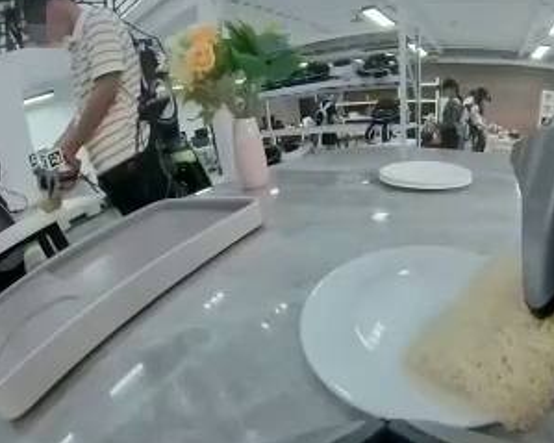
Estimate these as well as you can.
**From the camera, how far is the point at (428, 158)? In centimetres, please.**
60.7 cm

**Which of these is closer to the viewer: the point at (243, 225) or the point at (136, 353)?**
The point at (136, 353)

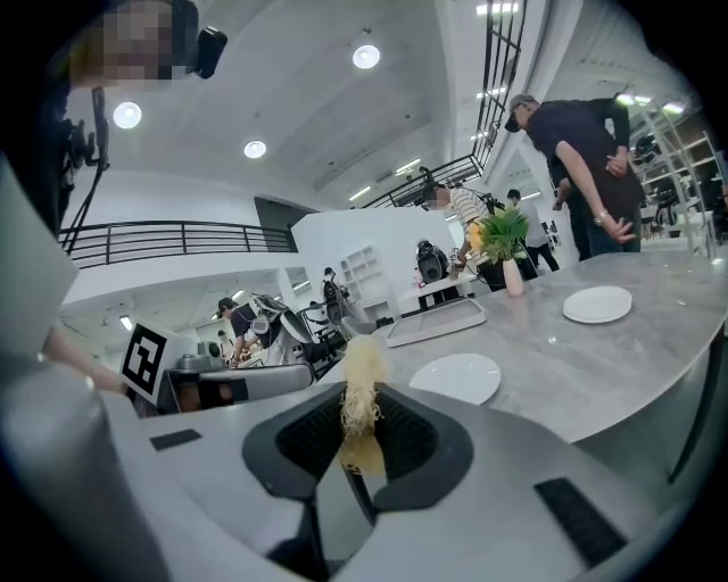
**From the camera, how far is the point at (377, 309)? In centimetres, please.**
378.5 cm

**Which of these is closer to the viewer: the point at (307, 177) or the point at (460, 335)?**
The point at (460, 335)

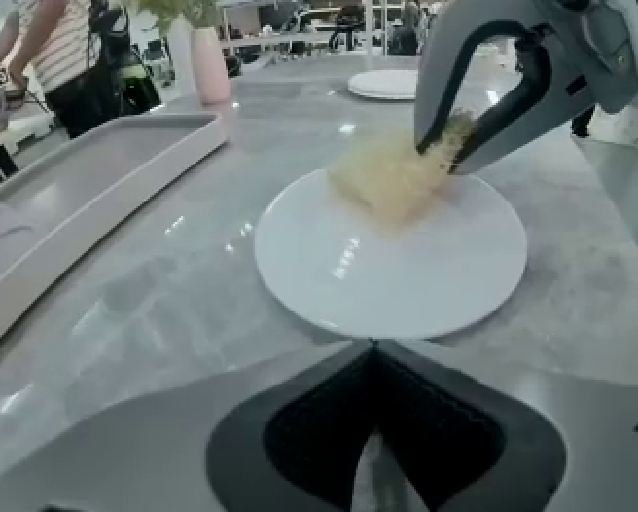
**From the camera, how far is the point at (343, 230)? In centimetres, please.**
17.4 cm

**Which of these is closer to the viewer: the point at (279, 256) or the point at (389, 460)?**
The point at (389, 460)

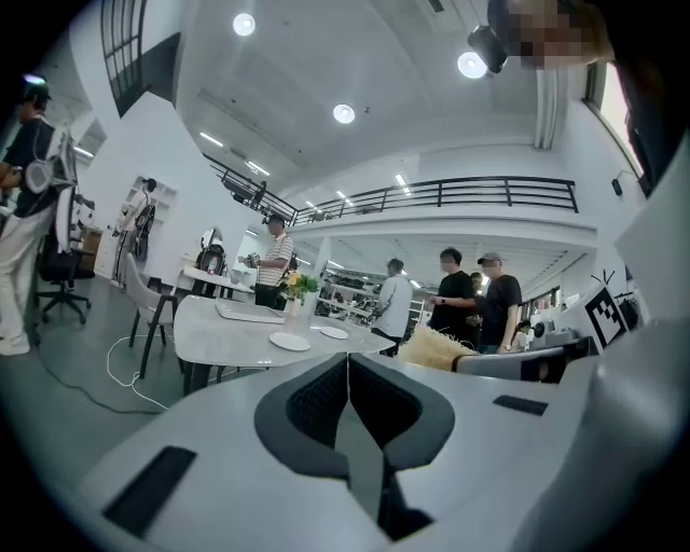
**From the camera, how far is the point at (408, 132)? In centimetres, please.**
312.8 cm

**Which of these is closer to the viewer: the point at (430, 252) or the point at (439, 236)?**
The point at (439, 236)

